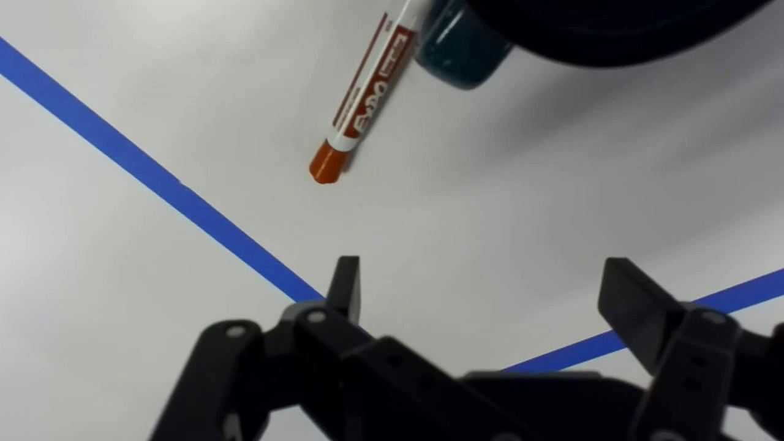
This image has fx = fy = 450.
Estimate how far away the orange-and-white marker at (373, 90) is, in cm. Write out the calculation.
True size: about 1.8 cm
Endpoints: (353, 80), (385, 96)
Size in pixels = sqrt((385 - 353)^2 + (96 - 80)^2) = 36 px
Depth = focal length * true size / size in pixels = 450 * 1.8 / 36 = 22.5 cm
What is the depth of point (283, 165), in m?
0.278
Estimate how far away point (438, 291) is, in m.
0.329
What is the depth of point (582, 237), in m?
0.282
